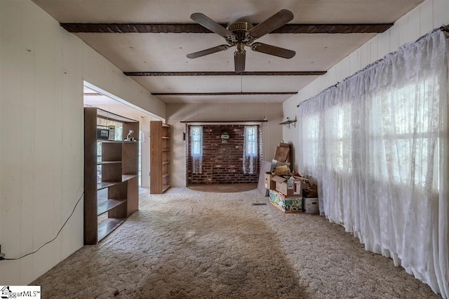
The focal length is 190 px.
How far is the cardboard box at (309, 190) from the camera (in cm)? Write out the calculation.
Edges: (302, 191), (317, 191)
Real size ≈ 27.6 cm
Size in pixels = 317 - 302 = 15 px
Depth = focal length * real size / size in pixels = 190 * 27.6 / 15 = 349.6 cm
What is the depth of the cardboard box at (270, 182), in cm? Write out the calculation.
Edges: (269, 172), (269, 190)
Real size ≈ 37.1 cm
Size in pixels = 190 - 172 = 18 px
Depth = focal length * real size / size in pixels = 190 * 37.1 / 18 = 391.6 cm
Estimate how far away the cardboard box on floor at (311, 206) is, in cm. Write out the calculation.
Edges: (311, 197), (311, 214)
Real size ≈ 29.7 cm
Size in pixels = 214 - 197 = 17 px
Depth = focal length * real size / size in pixels = 190 * 29.7 / 17 = 331.9 cm
